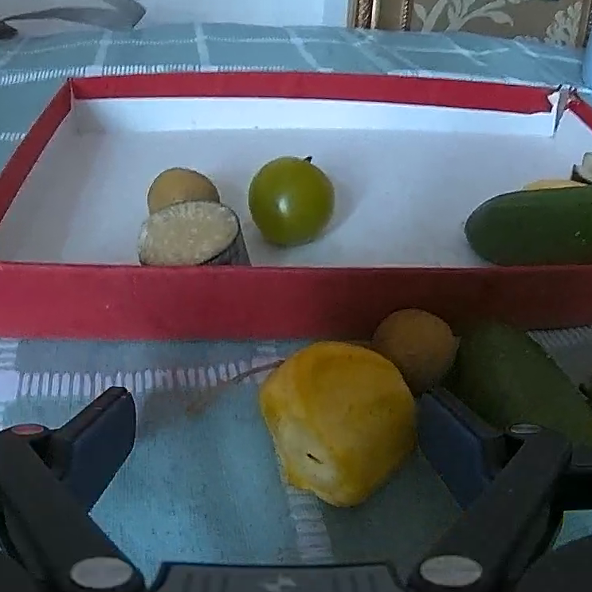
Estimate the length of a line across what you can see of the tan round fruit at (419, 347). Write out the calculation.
Physical size ≈ 2.6 cm
Edge pixels: (390, 314), (445, 375)
Size in the image = sqrt((445 - 390)^2 + (375 - 314)^2) = 82 px
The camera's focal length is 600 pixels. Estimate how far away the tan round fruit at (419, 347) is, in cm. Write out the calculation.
Depth = focal length * physical size / size in the image = 600 * 2.6 / 82 = 19.0 cm
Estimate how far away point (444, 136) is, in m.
0.354
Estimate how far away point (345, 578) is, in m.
0.060
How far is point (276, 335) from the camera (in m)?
0.199
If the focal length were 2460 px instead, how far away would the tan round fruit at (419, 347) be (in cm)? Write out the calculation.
Depth = focal length * physical size / size in the image = 2460 * 2.6 / 82 = 78.0 cm
